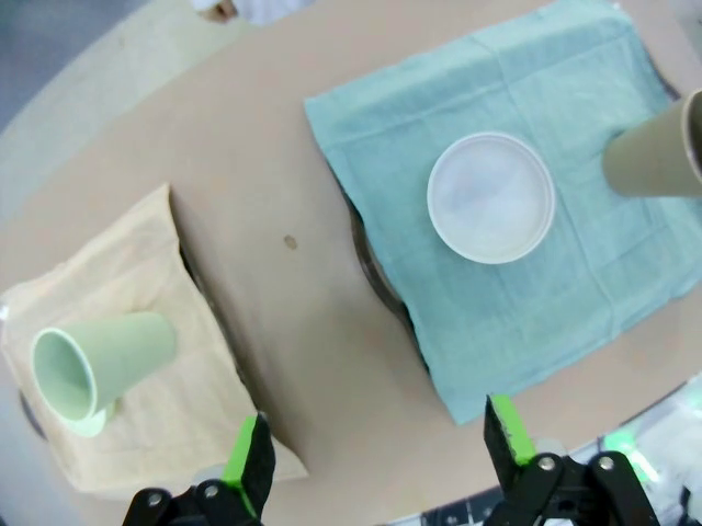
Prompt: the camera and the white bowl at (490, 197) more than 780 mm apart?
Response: no

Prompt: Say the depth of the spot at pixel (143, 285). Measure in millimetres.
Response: 391 mm

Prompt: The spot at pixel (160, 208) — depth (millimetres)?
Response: 389 mm

